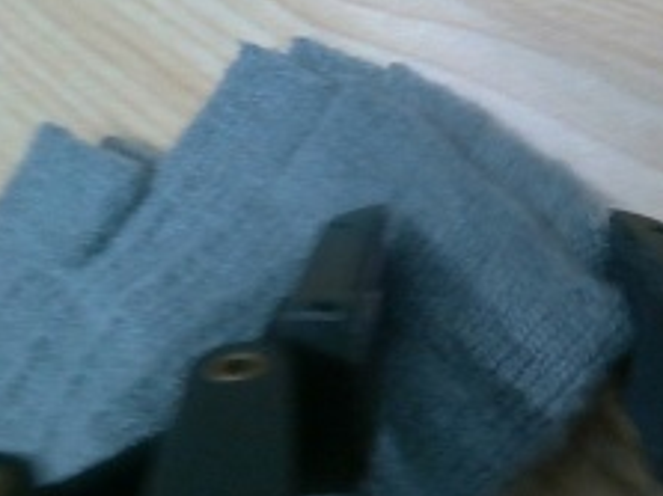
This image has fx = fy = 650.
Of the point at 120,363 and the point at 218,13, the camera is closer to the point at 120,363.
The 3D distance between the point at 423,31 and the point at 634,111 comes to 4.8cm.
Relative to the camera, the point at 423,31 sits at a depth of 13.6cm.
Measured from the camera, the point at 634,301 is 7.9cm away.
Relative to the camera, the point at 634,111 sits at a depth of 11.4cm.
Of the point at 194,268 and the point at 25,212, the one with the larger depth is the point at 25,212.
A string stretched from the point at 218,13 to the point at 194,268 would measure 7.7cm.
